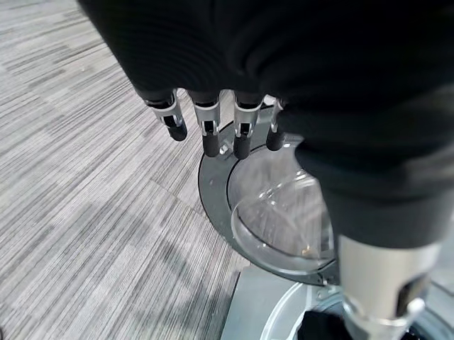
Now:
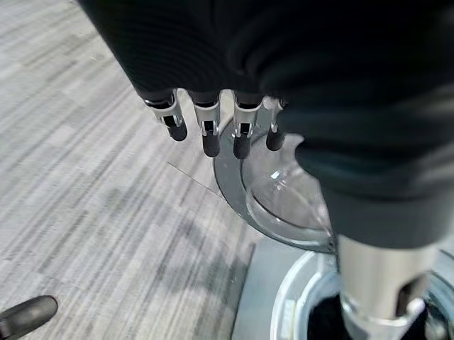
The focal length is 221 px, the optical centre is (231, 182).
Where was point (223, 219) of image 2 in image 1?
[207, 243]
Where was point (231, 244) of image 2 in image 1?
[214, 272]
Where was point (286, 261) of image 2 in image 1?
[272, 292]
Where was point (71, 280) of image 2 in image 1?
[23, 306]
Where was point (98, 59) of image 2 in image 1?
[88, 70]
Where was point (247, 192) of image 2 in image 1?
[232, 213]
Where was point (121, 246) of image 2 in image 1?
[88, 269]
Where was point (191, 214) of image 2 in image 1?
[172, 236]
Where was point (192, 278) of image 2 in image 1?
[167, 309]
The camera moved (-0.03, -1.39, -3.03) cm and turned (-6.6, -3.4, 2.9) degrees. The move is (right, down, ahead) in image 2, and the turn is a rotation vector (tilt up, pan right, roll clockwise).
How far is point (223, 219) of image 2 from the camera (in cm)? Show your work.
Match in image 1: (207, 243)
Lens distortion: small
With the camera's turn undone = (207, 243) rotated by (6.6, 3.4, -2.9) degrees = (223, 217)
Disparity in y = 217 - 219 = -2 px, too small to triangulate
Depth ≈ 78.7 cm
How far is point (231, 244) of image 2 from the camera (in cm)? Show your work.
Match in image 1: (214, 272)
Lens distortion: small
With the camera's turn undone = (214, 272) rotated by (6.6, 3.4, -2.9) degrees = (231, 244)
Disparity in x = 231 - 231 = 0 px, too small to triangulate
Depth ≈ 77.3 cm
